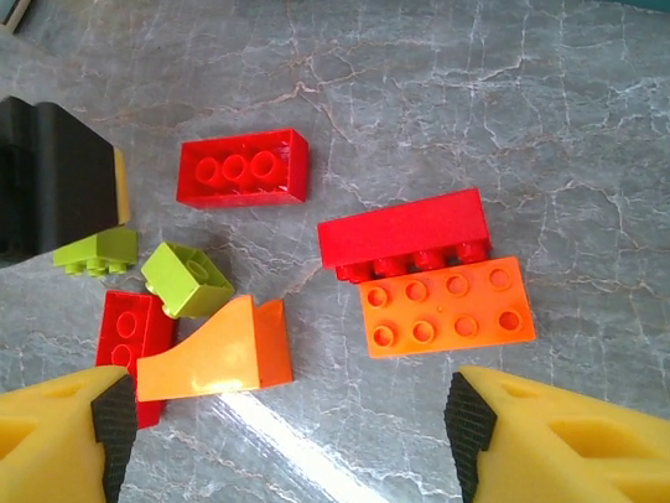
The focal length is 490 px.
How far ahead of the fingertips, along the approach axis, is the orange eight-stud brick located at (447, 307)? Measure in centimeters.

Along the gripper's pointing direction, the orange eight-stud brick located at (447, 307) lies ahead of the fingertips by 8.4 centimetres.

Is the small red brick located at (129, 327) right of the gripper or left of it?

In this image, the small red brick located at (129, 327) sits on the gripper's left.

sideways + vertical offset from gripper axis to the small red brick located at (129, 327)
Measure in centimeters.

Aligning the claw with the small red brick located at (129, 327) in the tool frame takes 8.2 centimetres left and 9.0 centimetres down.

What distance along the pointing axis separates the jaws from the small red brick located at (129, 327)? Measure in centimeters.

The approach-axis offset between the TCP and the small red brick located at (129, 327) is 12.5 centimetres.

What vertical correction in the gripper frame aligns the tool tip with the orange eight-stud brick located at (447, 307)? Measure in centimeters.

The TCP, moving up or down in the gripper frame to center on the orange eight-stud brick located at (447, 307), needs to go 4.6 centimetres down.

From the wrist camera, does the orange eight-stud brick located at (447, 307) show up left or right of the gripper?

Aligning the TCP with the orange eight-stud brick located at (447, 307) requires a shift to the right.

